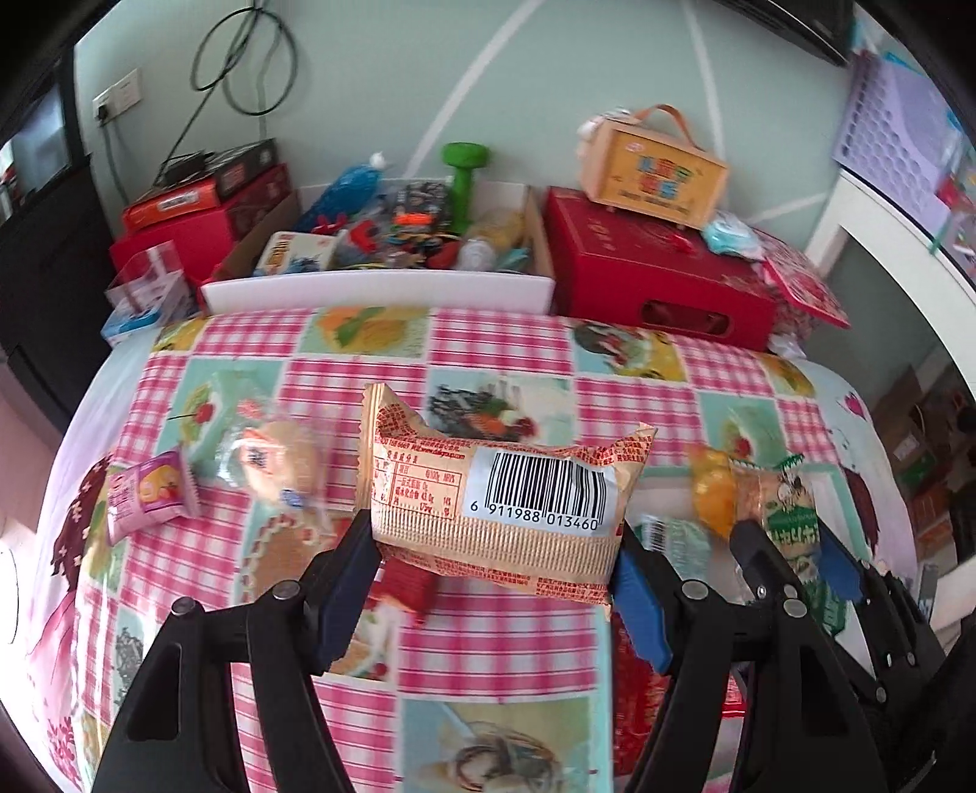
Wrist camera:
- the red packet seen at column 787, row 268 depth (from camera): 0.431 metres
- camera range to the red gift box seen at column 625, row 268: 0.396 metres
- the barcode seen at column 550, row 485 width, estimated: 0.014 metres
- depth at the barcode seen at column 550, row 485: 0.093 metres
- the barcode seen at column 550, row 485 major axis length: 0.031 metres
